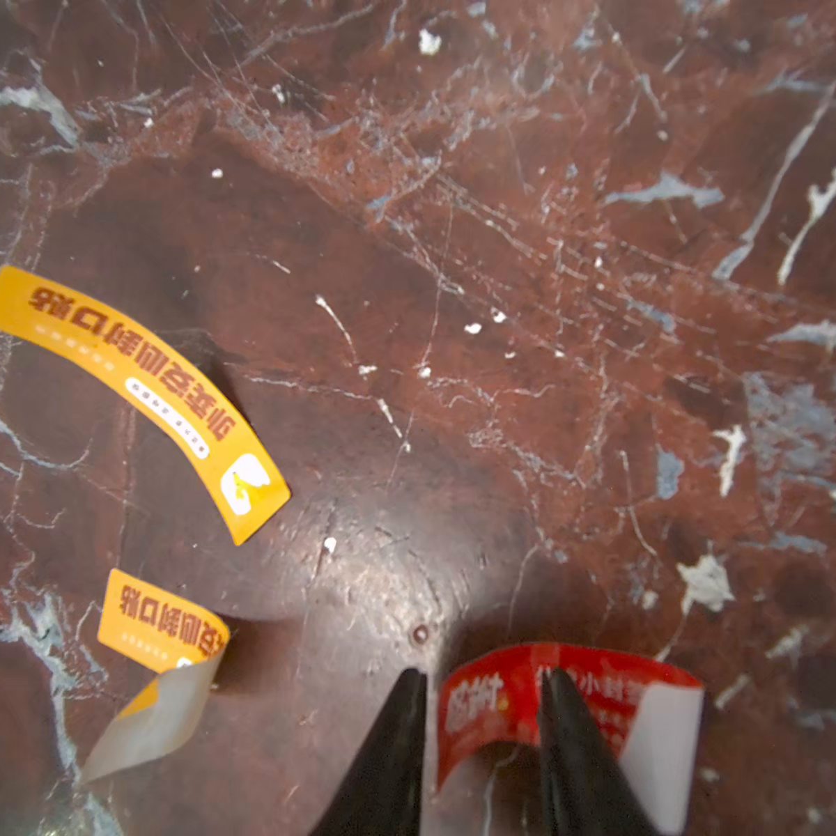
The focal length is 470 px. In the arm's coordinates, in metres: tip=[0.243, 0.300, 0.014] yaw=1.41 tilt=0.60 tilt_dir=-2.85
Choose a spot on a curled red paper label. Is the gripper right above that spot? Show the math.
Curled red paper label: pixel (630, 683)
Spot straight below the gripper: (488, 681)
Offset right in the image ≈ 0.029 m
Offset up in the image ≈ 0.003 m
Image right, in the arm's axes = (cos(yaw), sin(yaw)) = (cos(1.41), sin(1.41)) = (0.160, 0.987)
Image up, in the arm's axes = (-sin(yaw), cos(yaw)) = (-0.987, 0.160)
Move = offset right * image right + offset up * image up = 0.029 * (0.160, 0.987) + 0.003 * (-0.987, 0.160) = (0.002, 0.029) m
New position = tip + move = (0.243, 0.300) + (0.002, 0.029) = (0.245, 0.329) m
Length of the move = sqrt(0.002^2 + 0.029^2) = 0.029 m
Lined up (within 0.02 m)? 0.029 >= 0.02, so no
